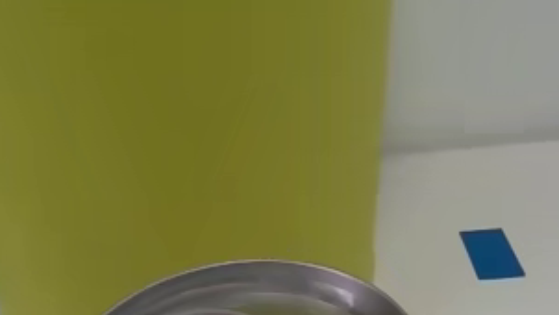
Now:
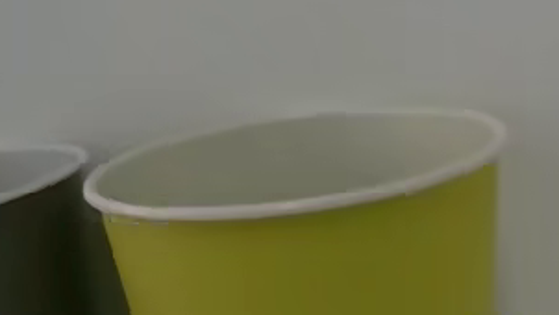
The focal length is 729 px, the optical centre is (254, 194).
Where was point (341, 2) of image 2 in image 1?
out of view
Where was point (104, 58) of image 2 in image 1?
out of view
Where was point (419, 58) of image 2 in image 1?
out of view
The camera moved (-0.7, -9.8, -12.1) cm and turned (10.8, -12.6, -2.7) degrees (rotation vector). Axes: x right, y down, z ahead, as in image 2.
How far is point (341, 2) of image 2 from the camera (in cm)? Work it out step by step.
Same point in image 1: out of view, so can't triangulate
Depth ≈ 42.5 cm
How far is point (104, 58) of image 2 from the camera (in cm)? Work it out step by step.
Same point in image 1: out of view, so can't triangulate
Depth ≈ 46.6 cm
